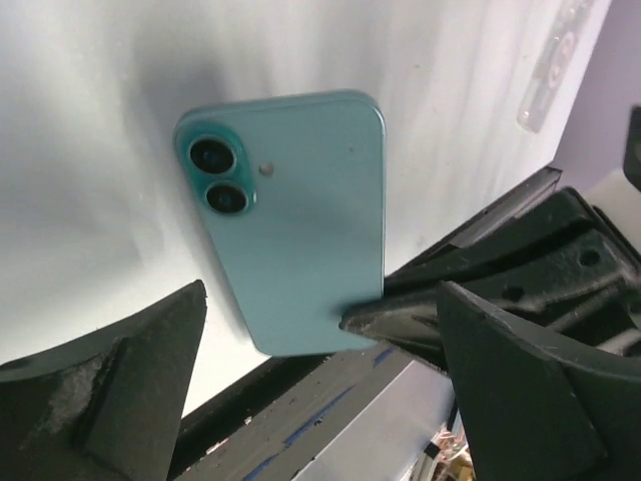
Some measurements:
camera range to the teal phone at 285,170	13.9 cm
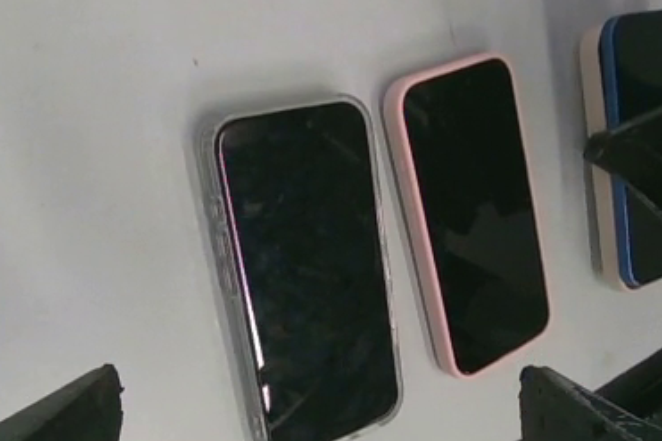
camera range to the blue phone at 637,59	37.2 cm
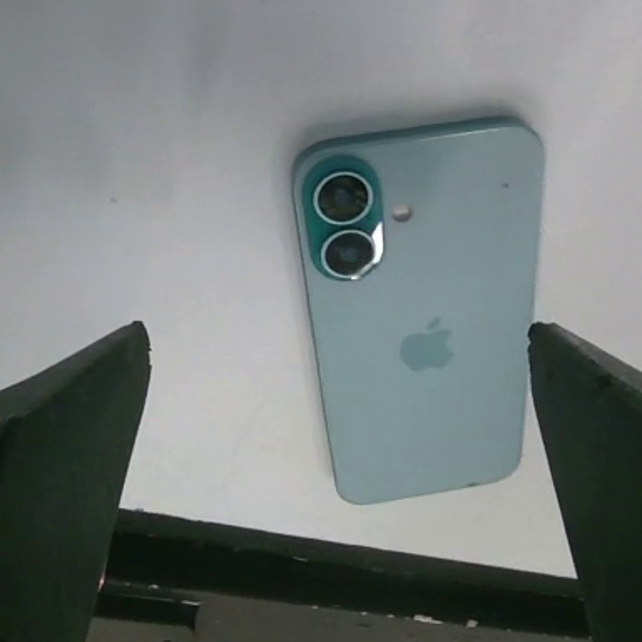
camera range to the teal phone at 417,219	19.2 cm
